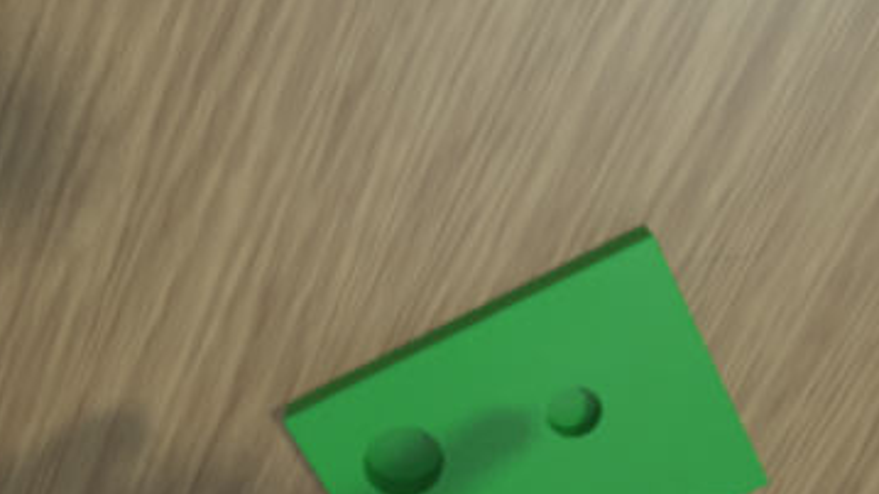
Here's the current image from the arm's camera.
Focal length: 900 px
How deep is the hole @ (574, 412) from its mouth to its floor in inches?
0.2

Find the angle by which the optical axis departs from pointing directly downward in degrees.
16

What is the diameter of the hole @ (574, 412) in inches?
0.5

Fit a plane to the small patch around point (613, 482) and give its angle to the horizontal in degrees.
0

